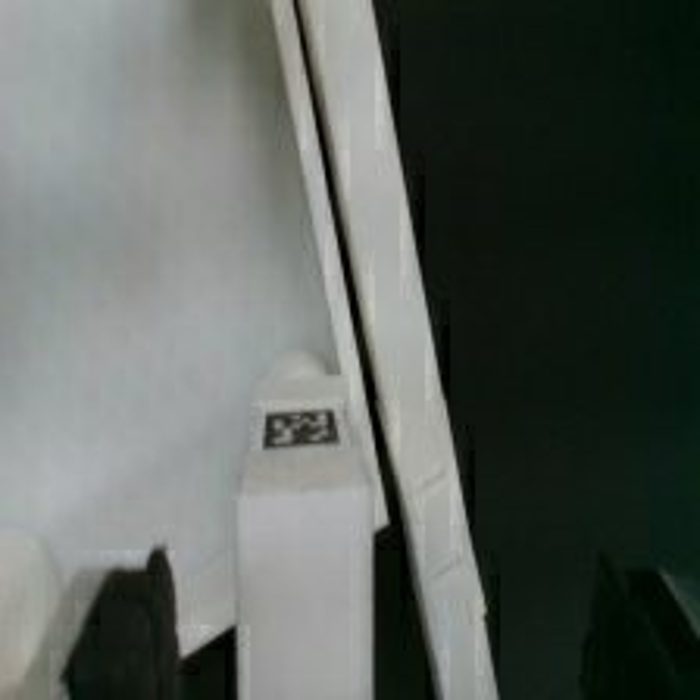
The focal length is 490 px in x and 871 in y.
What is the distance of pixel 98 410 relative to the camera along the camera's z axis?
188 mm

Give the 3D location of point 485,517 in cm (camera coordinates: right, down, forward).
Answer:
(5.7, 4.2, 21.4)

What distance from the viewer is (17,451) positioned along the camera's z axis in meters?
0.185

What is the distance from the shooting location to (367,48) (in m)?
0.161

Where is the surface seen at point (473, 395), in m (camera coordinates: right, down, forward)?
(0.050, 0.012, 0.208)

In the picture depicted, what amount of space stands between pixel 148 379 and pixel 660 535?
227mm

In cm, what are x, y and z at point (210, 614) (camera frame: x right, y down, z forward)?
(-5.2, 5.5, 17.8)

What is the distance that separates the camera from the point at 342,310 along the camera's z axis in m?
0.170

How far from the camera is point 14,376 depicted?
0.182m

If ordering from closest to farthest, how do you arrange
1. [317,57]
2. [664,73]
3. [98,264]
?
[317,57], [98,264], [664,73]

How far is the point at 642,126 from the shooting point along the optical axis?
0.677ft

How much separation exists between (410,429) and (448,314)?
0.129 feet

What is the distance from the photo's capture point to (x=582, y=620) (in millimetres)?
226

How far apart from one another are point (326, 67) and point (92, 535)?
0.442 ft

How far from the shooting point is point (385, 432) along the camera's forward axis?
7.14 inches

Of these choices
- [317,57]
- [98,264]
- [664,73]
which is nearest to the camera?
[317,57]

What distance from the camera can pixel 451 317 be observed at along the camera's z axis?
203 mm

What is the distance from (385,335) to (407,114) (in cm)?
5.4

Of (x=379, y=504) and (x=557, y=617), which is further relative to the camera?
(x=557, y=617)

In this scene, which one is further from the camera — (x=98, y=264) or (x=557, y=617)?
(x=557, y=617)

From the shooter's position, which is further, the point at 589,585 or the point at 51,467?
the point at 589,585

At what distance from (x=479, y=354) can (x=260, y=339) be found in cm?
9.0

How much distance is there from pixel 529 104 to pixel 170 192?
0.464ft
